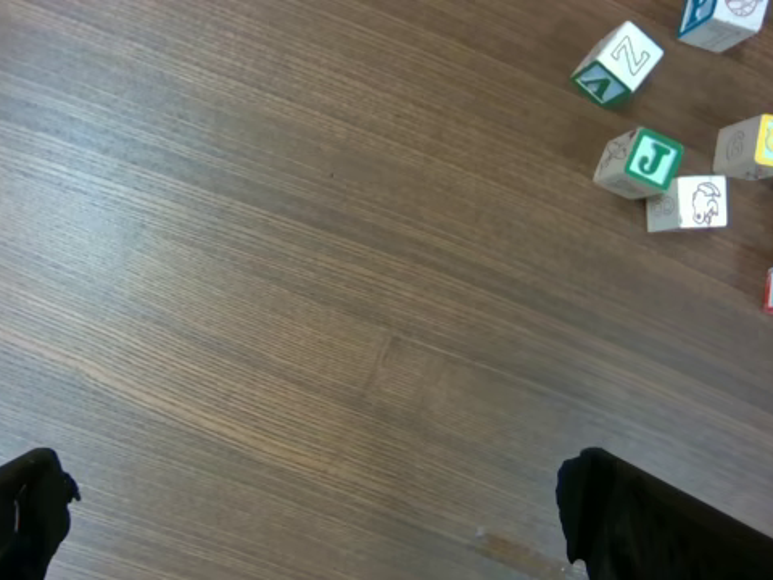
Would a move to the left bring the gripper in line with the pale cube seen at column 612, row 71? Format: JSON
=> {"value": false}
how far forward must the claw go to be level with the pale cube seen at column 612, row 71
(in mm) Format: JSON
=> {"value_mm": 259}
